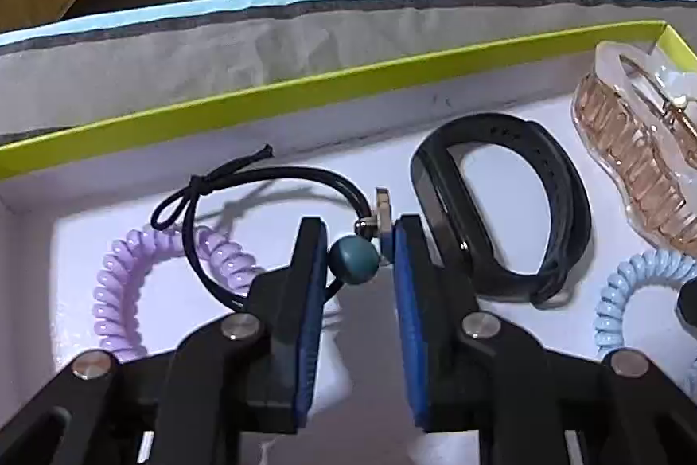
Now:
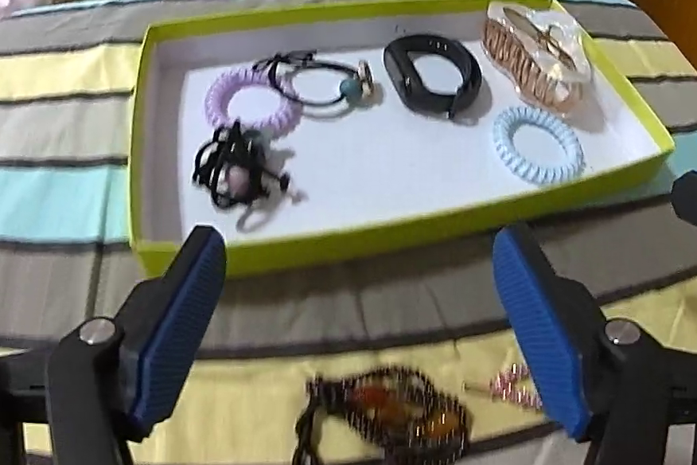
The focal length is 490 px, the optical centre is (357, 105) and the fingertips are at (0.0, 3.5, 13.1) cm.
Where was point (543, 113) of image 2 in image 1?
[675, 258]
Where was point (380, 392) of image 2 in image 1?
out of view
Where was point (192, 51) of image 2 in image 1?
[62, 185]
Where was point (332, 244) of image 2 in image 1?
out of view
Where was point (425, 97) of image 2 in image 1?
[497, 278]
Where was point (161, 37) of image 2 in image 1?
out of view
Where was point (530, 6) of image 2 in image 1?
[642, 45]
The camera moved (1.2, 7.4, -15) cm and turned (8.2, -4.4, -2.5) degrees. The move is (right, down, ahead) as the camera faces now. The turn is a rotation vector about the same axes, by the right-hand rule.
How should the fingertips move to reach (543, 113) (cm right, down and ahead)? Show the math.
In image 1: (675, 258)
Lens distortion: too large to triangulate
Depth by eye ≈ 27.8 cm
Right of the camera ≈ 11.1 cm
Down from the camera ≈ 0.5 cm
Offset = (right, down, depth) − fingertips = (11.1, 0.5, 27.8) − (0.0, 3.5, 13.1) = (11.1, -3.0, 14.7) cm
Would the fingertips close on that exact spot? no
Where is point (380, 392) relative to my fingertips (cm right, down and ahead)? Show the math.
In image 1: out of view, so can't triangulate
Depth by eye ≈ 16.0 cm
Right of the camera ≈ 0.9 cm
Down from the camera ≈ 10.7 cm
Offset = (right, down, depth) − fingertips = (0.9, 10.7, 16.0) − (0.0, 3.5, 13.1) = (0.9, 7.2, 2.9) cm
Would the fingertips close on that exact spot? no
